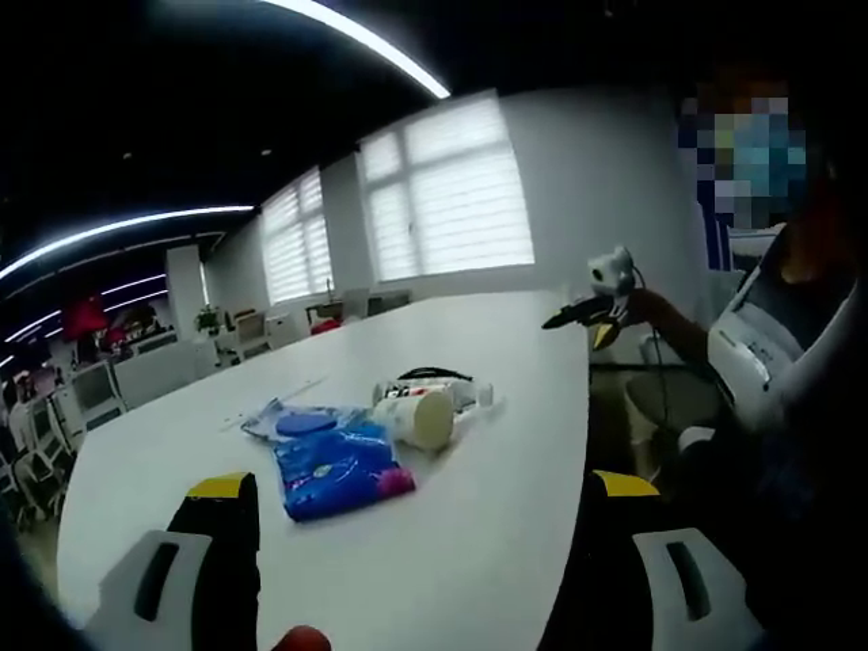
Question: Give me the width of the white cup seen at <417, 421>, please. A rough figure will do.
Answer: 2 in

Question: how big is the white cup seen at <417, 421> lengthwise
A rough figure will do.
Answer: 4 in

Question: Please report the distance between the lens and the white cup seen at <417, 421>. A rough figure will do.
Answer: 12 in

